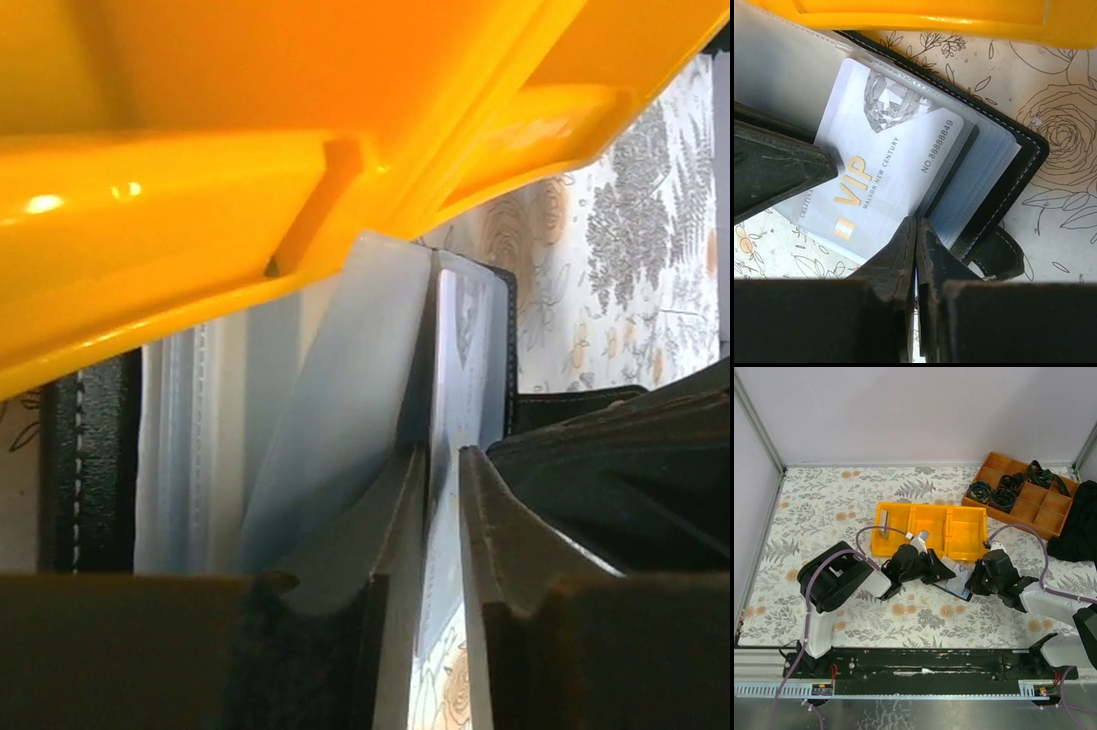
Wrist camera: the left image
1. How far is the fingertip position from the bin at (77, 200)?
Estimated at 10.5 centimeters.
